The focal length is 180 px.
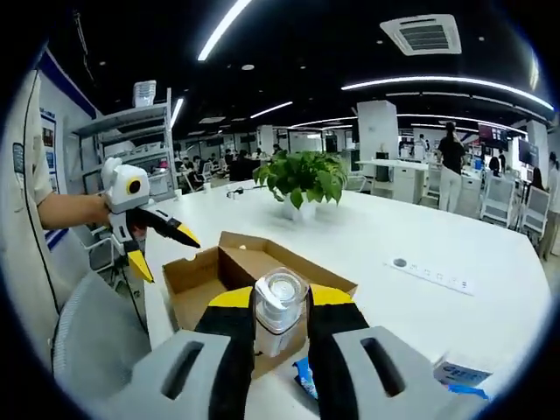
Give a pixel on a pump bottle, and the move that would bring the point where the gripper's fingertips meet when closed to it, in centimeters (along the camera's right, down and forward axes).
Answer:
(278,308), offset (-1.3, 0.3, -3.3)

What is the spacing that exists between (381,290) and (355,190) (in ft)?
8.327

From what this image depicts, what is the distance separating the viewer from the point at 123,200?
0.206 metres

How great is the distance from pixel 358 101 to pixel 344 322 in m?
6.319

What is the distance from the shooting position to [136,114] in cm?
150.9

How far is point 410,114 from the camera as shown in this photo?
441.8cm

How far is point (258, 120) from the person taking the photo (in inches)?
234.30

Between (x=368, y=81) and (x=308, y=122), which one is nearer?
(x=368, y=81)

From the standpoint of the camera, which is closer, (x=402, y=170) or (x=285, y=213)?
(x=285, y=213)

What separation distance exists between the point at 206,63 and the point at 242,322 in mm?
3452

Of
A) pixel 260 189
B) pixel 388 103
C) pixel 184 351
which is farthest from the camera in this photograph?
pixel 388 103

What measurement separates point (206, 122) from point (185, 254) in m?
6.396

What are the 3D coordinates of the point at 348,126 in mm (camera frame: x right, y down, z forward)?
(2248, -2659, 5420)

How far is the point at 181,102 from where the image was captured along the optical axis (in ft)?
11.349

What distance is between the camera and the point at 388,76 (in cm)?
263.8

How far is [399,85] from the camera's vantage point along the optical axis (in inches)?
124.31

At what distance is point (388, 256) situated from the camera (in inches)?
17.81

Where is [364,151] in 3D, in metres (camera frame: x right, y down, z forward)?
(2.564, -1.683, 5.082)
